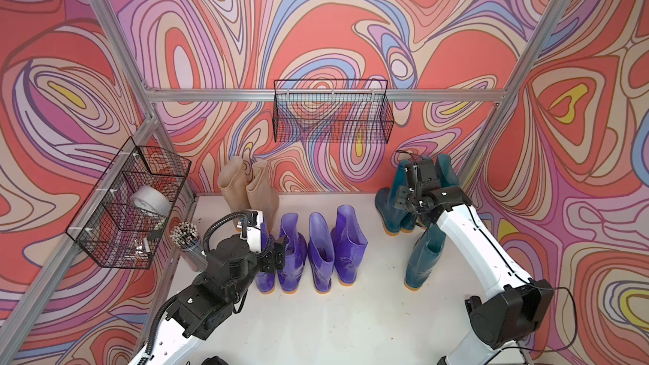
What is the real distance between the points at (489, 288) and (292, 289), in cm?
58.0
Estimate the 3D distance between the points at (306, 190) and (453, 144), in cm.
63.3
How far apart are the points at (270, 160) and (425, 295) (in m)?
0.778
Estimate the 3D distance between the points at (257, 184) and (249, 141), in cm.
27.6
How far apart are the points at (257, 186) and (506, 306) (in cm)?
69.8
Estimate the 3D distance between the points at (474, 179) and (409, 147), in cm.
30.7
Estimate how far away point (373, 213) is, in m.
1.164
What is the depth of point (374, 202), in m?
1.189
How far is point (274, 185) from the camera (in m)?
1.238
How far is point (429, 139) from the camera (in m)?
1.051
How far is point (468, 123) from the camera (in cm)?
101.2
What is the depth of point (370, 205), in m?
1.179
